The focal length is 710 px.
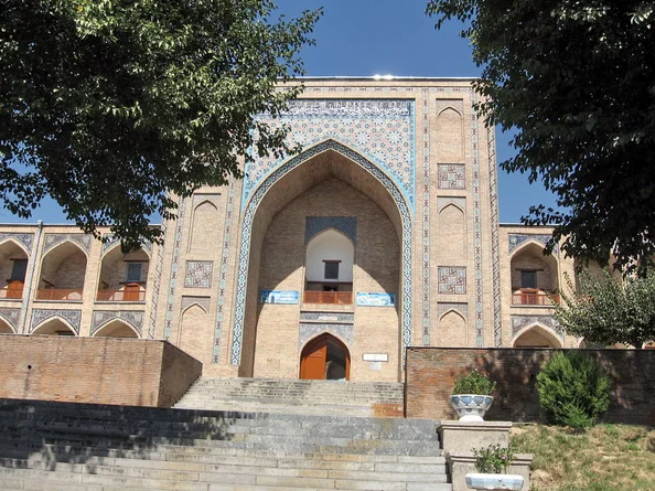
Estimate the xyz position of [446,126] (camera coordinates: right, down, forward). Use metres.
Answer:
(3.23, -3.24, 19.41)

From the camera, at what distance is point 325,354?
64.5ft

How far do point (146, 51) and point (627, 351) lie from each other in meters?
8.10

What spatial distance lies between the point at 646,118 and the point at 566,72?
3.12ft

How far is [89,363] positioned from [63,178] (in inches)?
208

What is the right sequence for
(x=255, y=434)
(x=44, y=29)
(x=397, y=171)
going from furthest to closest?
(x=397, y=171)
(x=255, y=434)
(x=44, y=29)

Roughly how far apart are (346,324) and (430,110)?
6269 millimetres

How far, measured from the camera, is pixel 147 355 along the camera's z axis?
12311 millimetres

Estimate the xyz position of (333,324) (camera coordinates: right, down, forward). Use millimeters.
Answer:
(166, 2162, 19420)

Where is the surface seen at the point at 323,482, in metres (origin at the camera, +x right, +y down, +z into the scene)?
(-0.04, 2.45, 7.35)

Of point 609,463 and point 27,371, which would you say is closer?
point 609,463

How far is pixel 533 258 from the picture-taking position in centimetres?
2086

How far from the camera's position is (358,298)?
19577 mm

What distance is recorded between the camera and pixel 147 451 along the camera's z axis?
812 cm

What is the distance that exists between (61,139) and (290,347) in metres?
12.4

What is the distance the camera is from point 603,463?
7.94 meters

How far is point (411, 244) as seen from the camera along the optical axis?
59.8 feet

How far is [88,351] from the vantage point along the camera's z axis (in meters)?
12.4

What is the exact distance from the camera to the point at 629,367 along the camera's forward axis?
34.9ft

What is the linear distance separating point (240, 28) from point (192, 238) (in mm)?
10950

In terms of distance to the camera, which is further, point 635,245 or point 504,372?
point 504,372

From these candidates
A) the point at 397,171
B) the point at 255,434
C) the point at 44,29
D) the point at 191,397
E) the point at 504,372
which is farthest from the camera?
the point at 397,171

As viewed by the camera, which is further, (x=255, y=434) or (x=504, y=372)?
(x=504, y=372)
